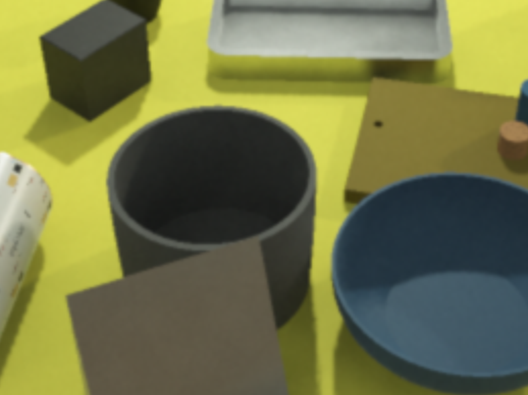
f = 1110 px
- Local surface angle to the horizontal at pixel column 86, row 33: 0 degrees
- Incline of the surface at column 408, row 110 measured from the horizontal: 0 degrees
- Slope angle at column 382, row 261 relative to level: 35 degrees
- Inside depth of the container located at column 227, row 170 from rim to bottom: 81 millimetres
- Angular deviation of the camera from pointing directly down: 45 degrees
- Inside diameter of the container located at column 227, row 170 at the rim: 108 millimetres
